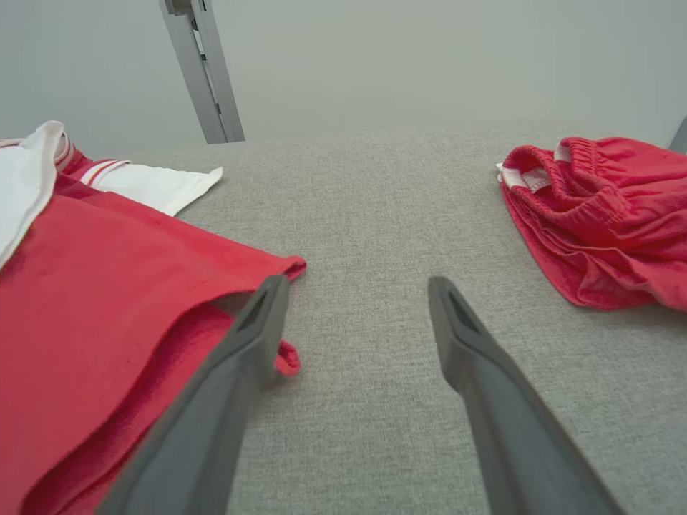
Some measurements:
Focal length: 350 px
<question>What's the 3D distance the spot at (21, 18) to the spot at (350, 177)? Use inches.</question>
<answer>25.9 in.</answer>
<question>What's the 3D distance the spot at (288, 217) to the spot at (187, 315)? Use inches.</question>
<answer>4.6 in.</answer>
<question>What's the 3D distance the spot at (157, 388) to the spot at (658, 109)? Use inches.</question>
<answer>38.9 in.</answer>
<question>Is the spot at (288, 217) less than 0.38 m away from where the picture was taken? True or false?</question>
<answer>True.</answer>
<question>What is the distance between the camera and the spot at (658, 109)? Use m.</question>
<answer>0.704 m.</answer>
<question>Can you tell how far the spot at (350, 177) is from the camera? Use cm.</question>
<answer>29.8 cm.</answer>
